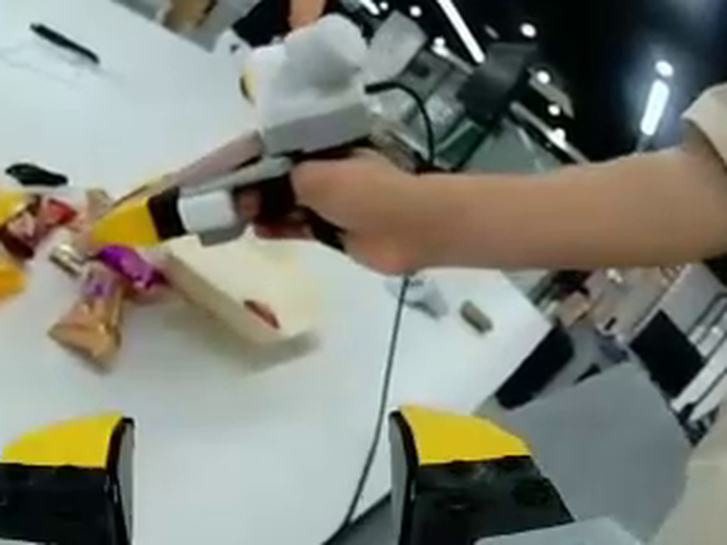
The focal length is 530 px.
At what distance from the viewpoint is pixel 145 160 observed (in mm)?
541

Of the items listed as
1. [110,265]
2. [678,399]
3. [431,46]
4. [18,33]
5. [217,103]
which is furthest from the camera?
[431,46]

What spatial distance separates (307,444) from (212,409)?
85 mm

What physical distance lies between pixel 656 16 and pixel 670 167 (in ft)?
13.488

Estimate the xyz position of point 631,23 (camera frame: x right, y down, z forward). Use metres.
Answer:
(2.350, -1.880, 3.666)

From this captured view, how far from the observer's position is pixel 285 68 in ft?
0.949

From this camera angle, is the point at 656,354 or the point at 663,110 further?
the point at 663,110

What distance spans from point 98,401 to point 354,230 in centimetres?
18.3

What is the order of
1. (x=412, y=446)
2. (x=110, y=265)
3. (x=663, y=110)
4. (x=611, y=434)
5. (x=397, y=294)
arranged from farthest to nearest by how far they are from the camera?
(x=663, y=110) → (x=397, y=294) → (x=611, y=434) → (x=110, y=265) → (x=412, y=446)

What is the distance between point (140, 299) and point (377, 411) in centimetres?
25.3

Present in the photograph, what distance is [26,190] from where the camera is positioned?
335 mm

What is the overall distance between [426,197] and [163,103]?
1.915 feet

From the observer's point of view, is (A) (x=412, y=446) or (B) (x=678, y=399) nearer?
(A) (x=412, y=446)

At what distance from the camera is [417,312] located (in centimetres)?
84.5

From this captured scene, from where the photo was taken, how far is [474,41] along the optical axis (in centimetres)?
509.8

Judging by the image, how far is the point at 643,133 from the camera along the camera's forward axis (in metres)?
4.648

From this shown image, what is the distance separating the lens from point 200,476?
28.4 centimetres

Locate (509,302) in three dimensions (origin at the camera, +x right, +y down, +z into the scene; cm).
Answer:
(44.6, 10.2, 158.0)

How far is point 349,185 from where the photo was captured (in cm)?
30.8

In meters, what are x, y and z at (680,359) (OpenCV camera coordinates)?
(2.393, 0.753, 3.418)

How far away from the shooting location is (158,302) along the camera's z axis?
37.7cm

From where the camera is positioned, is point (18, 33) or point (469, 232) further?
point (18, 33)

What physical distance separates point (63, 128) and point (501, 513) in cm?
52.5
